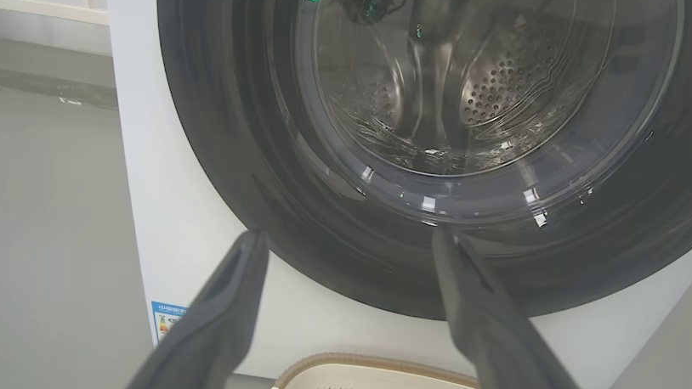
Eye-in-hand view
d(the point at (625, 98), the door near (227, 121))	13.2 inches
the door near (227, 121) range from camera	13.7 inches
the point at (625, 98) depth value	13.3 inches
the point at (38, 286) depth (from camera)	26.8 inches
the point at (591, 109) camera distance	14.2 inches
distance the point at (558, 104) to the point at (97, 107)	53.4 inches
